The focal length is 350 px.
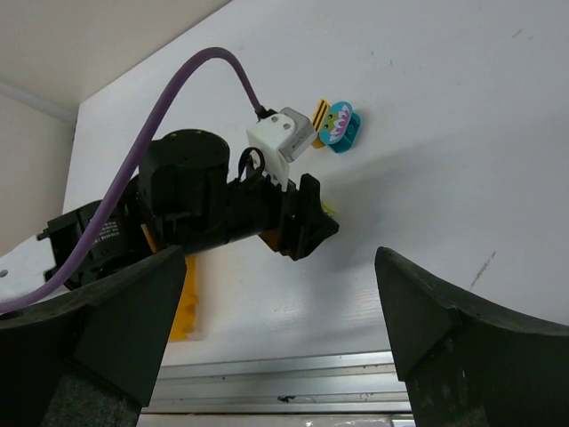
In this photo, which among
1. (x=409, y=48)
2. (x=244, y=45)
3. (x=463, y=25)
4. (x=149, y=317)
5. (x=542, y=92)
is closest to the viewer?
(x=149, y=317)

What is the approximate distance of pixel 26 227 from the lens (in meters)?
0.832

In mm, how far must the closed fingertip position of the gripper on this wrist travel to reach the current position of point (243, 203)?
198

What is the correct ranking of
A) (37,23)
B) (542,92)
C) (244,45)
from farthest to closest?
(37,23), (244,45), (542,92)

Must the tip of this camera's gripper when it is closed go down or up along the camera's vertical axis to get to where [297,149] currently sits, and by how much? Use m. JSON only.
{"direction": "up", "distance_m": 0.075}

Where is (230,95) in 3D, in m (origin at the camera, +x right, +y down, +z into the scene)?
(-0.114, -0.213, 0.642)

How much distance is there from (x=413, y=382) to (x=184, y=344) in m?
0.507

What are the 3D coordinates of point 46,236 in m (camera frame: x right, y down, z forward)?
(-0.200, 0.020, 0.280)

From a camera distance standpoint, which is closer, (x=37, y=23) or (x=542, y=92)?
(x=542, y=92)

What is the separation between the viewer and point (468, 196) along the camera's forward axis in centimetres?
38.6

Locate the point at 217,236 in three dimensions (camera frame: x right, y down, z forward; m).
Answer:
(-0.070, 0.023, 0.325)

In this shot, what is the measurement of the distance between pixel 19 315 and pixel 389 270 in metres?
0.109

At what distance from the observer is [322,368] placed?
0.428m

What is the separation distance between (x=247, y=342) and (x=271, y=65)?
1.490ft

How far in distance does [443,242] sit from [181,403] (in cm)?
44.4

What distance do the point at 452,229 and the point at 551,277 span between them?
99 mm

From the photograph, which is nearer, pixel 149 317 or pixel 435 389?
pixel 435 389

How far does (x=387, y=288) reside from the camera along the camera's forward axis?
130 mm

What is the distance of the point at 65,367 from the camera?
0.073 meters

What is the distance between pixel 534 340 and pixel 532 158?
38.7 centimetres

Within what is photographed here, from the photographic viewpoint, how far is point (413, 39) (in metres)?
0.475

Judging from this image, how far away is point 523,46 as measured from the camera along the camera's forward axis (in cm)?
39.8

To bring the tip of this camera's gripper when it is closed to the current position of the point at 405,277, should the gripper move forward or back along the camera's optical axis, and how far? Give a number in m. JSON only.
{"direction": "back", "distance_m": 0.040}

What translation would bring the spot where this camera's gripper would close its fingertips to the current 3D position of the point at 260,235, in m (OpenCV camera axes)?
(-0.030, 0.008, 0.246)

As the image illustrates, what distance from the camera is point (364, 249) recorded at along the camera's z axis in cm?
43.1

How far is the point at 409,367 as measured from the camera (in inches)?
4.19

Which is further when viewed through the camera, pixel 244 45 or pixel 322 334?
pixel 244 45
